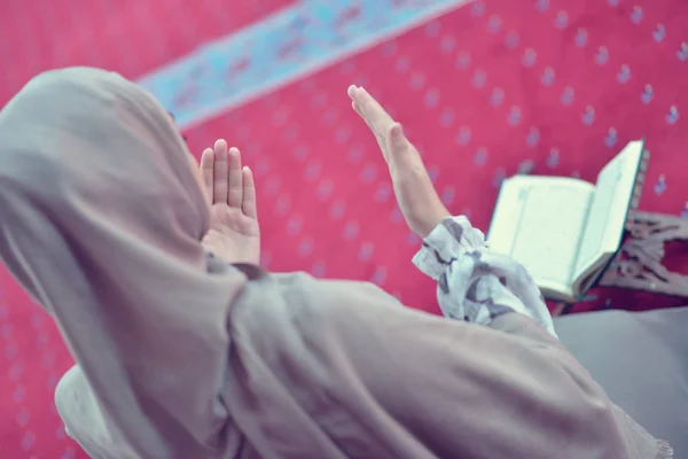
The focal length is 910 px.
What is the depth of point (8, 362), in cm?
168.5
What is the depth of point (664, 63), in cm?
162.0
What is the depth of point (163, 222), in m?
0.80
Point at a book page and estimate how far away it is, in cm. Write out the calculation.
Pixel: (609, 208)
Endpoints: (584, 275), (634, 141)
Size in pixels = sqrt((634 - 584)^2 + (275 - 141)^2) = 143 px
Real size: about 21.0 cm
Depth = focal length * real size / size in pixels = 910 * 21.0 / 143 = 133.6 cm
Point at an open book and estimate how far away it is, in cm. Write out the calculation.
Pixel: (568, 223)
Endpoints: (515, 258), (646, 169)
Size in pixels = sqrt((646 - 515)^2 + (258 - 169)^2) = 158 px
Real size: about 24.5 cm
Depth = focal length * real size / size in pixels = 910 * 24.5 / 158 = 141.1 cm
